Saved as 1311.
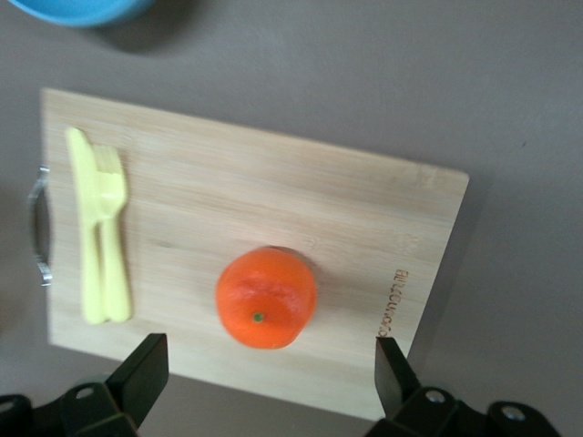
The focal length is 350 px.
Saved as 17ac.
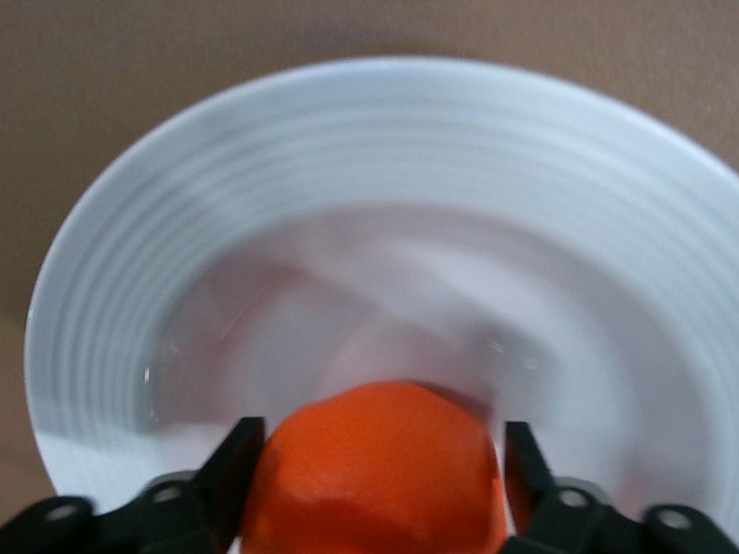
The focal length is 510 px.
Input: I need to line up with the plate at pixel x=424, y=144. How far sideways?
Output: 12 mm right
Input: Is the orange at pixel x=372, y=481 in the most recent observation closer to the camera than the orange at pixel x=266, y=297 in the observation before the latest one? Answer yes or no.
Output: Yes
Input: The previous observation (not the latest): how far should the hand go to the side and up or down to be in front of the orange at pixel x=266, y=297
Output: 9 mm left; 4 mm up
